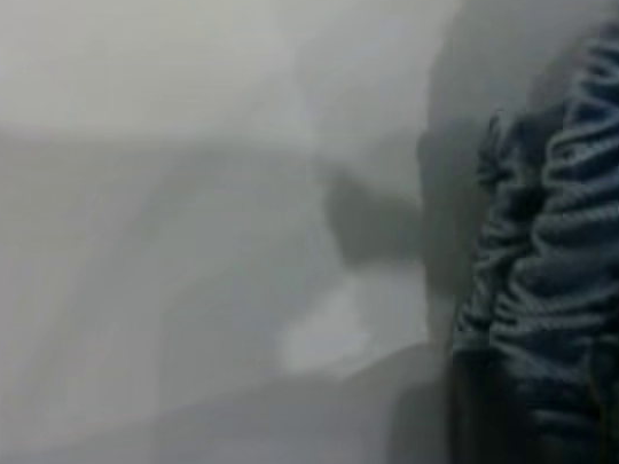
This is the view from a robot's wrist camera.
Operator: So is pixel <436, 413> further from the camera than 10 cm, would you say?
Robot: Yes
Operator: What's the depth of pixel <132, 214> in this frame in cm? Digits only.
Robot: 19.6
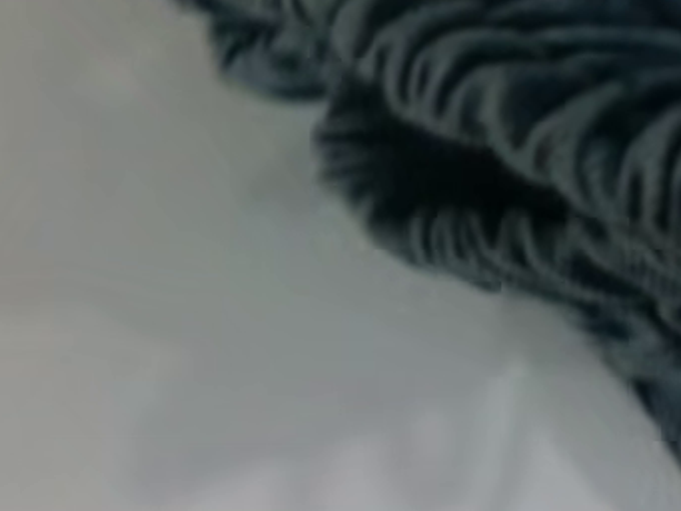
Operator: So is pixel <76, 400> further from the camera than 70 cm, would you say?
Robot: No
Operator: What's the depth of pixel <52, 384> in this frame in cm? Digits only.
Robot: 29.2
